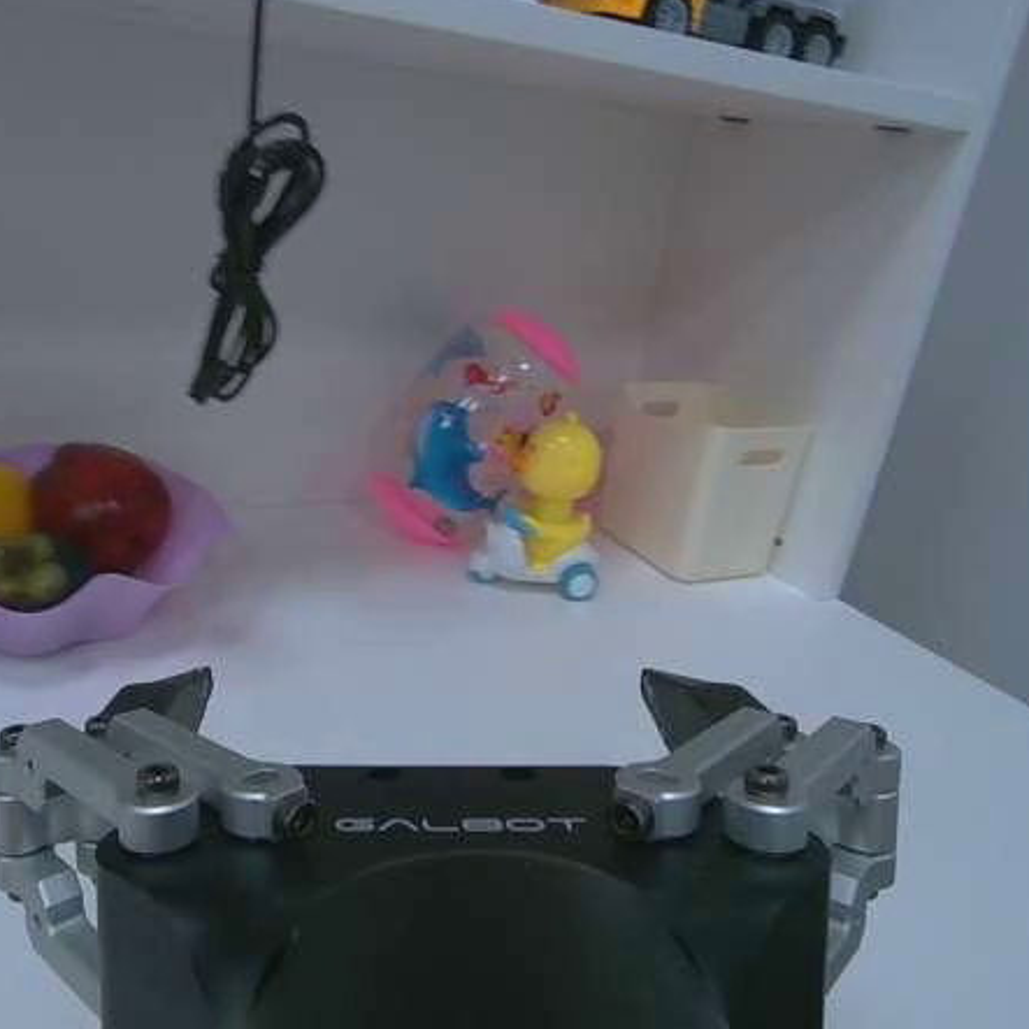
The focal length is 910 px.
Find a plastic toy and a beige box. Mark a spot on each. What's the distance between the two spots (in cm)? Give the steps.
Plastic toy: at (537, 540), depth ≈ 60.9 cm
Beige box: at (702, 477), depth ≈ 63.7 cm
Offset across the image ≈ 12.8 cm
Depth offset = 63.7 - 60.9 = 2.8 cm
Straight-line distance = √(offset across the image² + depth offset²) = √(12.8² + 2.8²) = 13.1 cm
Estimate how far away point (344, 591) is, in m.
0.60
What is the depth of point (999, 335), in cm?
87.1
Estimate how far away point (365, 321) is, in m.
0.69
